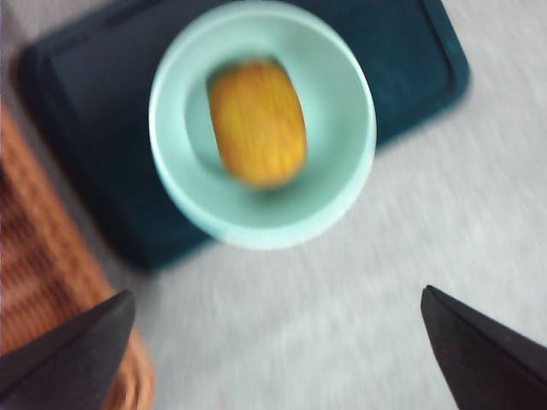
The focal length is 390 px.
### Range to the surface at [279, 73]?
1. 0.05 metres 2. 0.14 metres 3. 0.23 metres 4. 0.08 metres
3. 0.23 metres

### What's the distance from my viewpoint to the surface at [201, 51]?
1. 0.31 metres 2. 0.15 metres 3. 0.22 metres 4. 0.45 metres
3. 0.22 metres

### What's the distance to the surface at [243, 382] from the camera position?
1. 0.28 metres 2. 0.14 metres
1. 0.28 metres

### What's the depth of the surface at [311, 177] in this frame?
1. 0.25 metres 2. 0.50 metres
1. 0.25 metres

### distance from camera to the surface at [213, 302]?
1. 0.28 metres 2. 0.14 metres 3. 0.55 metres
1. 0.28 metres

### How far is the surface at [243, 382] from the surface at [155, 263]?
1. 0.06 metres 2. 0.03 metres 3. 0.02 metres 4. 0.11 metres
4. 0.11 metres

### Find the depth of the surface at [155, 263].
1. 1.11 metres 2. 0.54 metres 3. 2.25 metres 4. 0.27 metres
4. 0.27 metres

